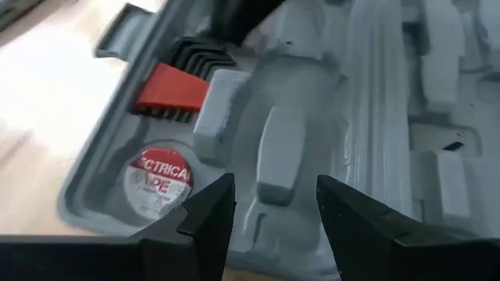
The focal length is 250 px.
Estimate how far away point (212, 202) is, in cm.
7.7
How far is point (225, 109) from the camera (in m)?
0.122
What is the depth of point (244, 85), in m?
0.130
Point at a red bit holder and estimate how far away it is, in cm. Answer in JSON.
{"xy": [170, 98], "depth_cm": 13.4}
